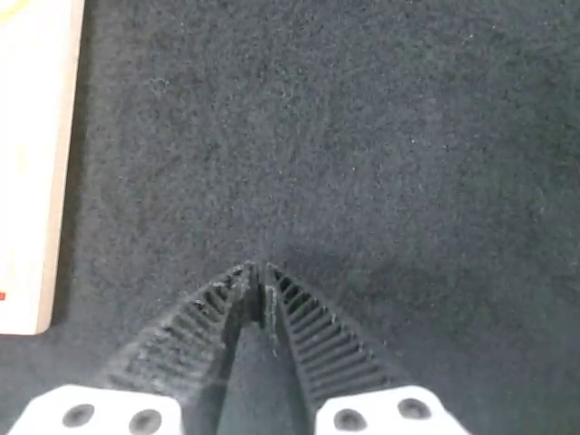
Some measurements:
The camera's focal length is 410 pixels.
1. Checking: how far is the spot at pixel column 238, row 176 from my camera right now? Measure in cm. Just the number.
13.9
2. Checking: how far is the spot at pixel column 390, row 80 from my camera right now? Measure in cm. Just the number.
14.1
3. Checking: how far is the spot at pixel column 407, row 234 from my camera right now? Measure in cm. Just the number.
14.0
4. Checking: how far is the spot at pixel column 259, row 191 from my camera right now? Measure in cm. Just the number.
14.0
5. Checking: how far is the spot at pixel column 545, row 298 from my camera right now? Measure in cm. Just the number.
13.9
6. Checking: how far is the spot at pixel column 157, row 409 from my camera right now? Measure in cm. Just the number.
7.3
